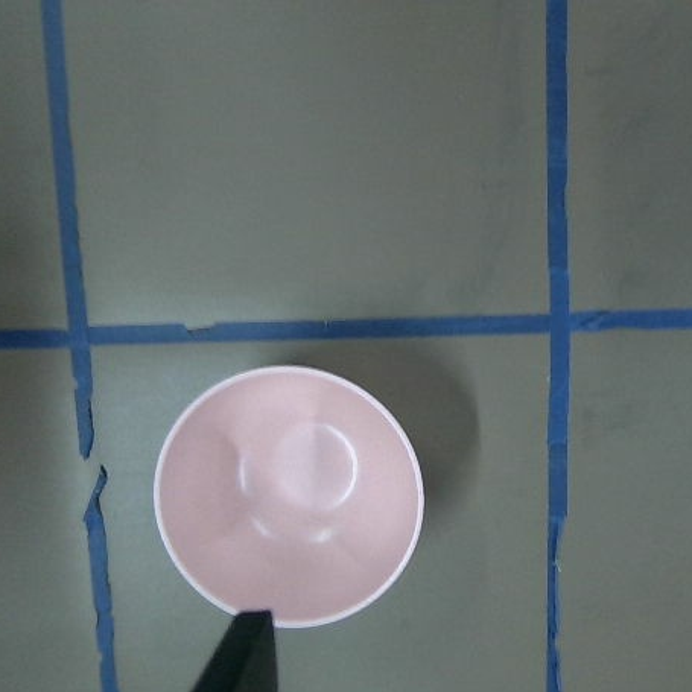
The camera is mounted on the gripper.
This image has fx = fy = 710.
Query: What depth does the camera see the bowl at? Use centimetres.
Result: Around 36.1 cm
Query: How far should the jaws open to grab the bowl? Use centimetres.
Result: Around 11.8 cm
